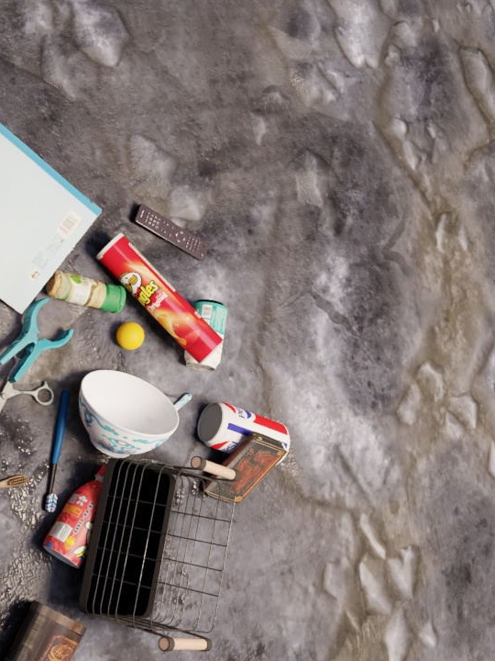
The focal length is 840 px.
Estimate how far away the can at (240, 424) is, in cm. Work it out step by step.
Opposite edges: (198, 419), (289, 449)
True size: about 14.7 cm
Apparent size = sqrt((289 - 198)^2 + (449 - 419)^2) = 96 px
Depth = focal length * true size / apparent size = 840 * 14.7 / 96 = 128.6 cm
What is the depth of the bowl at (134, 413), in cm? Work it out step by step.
Opposite edges: (79, 413), (178, 413)
True size: about 13.8 cm
Apparent size = 178 - 79 = 99 px
Depth = focal length * true size / apparent size = 840 * 13.8 / 99 = 117.1 cm
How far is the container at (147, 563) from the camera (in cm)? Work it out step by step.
Opposite edges: (173, 469), (140, 629)
True size: about 21.9 cm
Apparent size = sqrt((173 - 140)^2 + (629 - 469)^2) = 163 px
Depth = focal length * true size / apparent size = 840 * 21.9 / 163 = 112.9 cm
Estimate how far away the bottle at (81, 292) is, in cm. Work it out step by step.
Opposite edges: (48, 282), (125, 302)
True size: about 11.3 cm
Apparent size = sqrt((125 - 48)^2 + (302 - 282)^2) = 80 px
Depth = focal length * true size / apparent size = 840 * 11.3 / 80 = 118.7 cm
